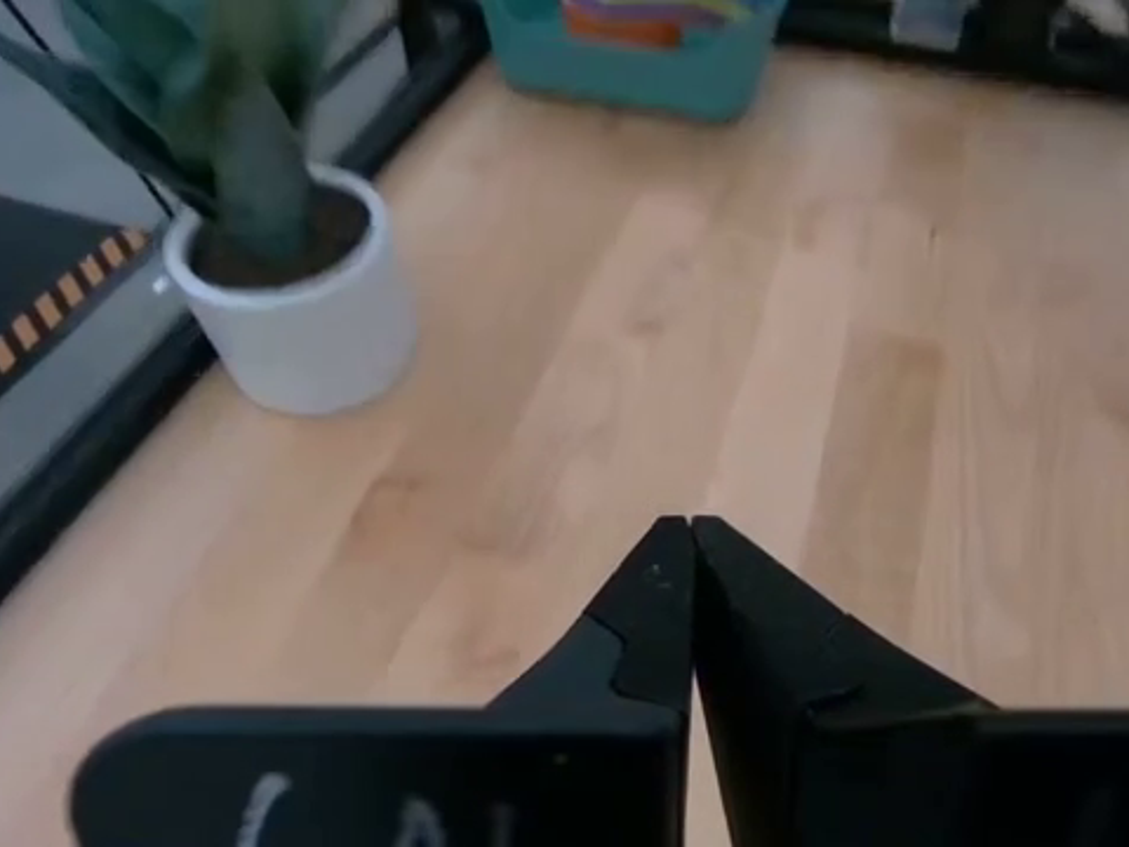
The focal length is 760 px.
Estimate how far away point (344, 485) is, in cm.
34.1
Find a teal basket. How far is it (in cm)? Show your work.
Pixel: (695, 81)
Edge pixels: (499, 61), (765, 61)
Apparent span = 765 − 499 = 266 px
Real span ≈ 17.8 cm
Distance = focal length × real span ÷ apparent span = 760 × 17.8 ÷ 266 = 50.9 cm
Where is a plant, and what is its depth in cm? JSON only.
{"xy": [186, 92], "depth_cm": 24.5}
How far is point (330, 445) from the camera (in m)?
0.354
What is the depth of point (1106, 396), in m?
0.373
